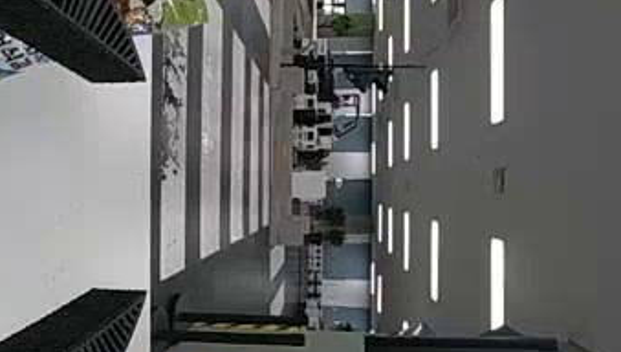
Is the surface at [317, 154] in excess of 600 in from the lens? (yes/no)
no
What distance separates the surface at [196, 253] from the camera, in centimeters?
Around 301.8 cm.
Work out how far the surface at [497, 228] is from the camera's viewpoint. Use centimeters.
That's 406.7 cm.
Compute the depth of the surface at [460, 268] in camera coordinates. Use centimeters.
It's 514.9 cm away.
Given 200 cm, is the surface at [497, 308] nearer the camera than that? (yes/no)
no
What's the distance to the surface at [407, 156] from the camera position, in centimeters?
866.7 cm or so.
